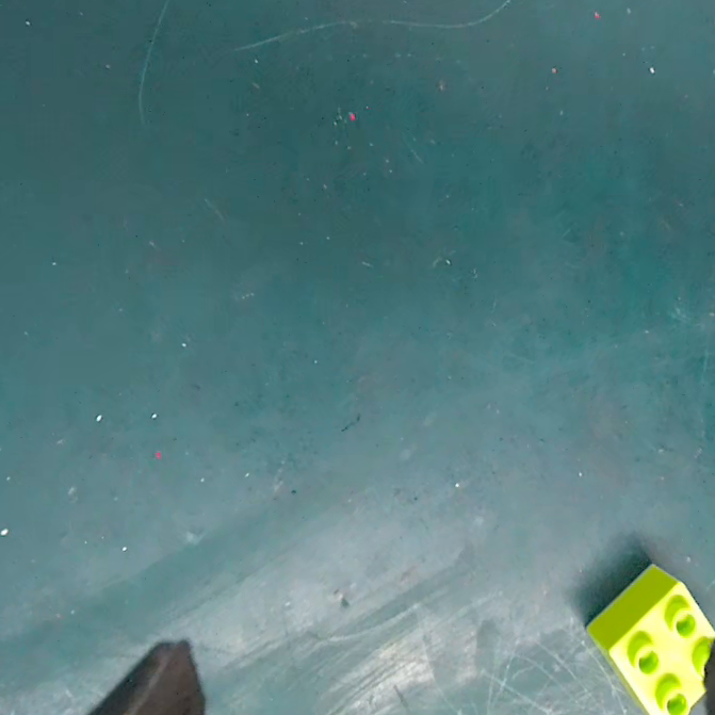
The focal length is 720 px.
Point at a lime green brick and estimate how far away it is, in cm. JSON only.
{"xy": [650, 630], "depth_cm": 22.9}
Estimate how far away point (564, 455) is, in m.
0.24
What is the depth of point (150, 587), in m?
0.21
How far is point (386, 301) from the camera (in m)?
0.23
